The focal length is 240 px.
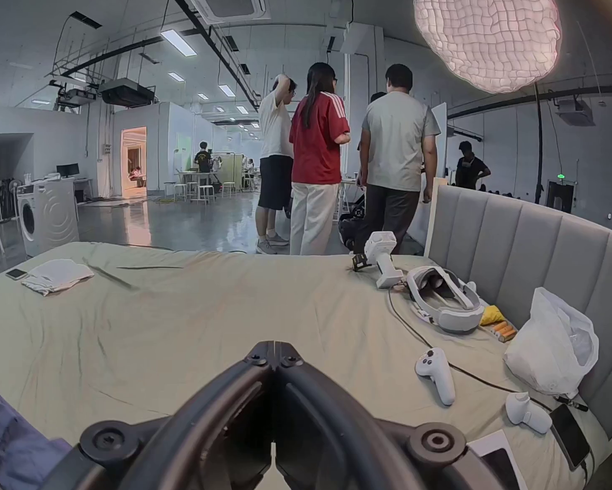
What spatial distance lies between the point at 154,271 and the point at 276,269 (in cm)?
44.1

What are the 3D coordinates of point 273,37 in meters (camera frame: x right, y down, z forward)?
(-0.677, -5.482, 4.670)

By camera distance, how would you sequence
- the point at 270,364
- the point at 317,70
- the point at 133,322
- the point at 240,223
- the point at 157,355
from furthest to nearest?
1. the point at 240,223
2. the point at 317,70
3. the point at 133,322
4. the point at 157,355
5. the point at 270,364

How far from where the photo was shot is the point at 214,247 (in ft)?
8.089

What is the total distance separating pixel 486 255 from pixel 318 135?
3.725 feet

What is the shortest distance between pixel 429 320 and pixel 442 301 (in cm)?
11.8

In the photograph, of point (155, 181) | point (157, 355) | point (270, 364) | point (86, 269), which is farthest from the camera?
point (155, 181)

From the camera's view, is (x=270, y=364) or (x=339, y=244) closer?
(x=270, y=364)

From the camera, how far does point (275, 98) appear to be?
1.834 metres

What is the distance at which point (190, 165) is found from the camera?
6.218 m

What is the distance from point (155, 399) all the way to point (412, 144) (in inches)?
62.28

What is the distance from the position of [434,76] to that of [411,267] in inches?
287.42

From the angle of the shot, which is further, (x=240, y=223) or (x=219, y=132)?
(x=219, y=132)

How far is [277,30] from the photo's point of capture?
439.7 cm

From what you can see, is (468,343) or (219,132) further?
(219,132)

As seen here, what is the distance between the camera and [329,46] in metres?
4.818

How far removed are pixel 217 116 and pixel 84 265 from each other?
7.056 m

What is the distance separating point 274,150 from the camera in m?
1.993

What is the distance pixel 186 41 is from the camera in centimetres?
284.1

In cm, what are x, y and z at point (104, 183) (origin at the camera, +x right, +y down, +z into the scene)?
(-585.1, -180.6, 512.1)

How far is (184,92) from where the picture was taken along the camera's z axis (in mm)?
5621

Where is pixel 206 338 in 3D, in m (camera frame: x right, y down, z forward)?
(-0.209, 0.203, 0.454)

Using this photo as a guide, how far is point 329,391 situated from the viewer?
0.069 m
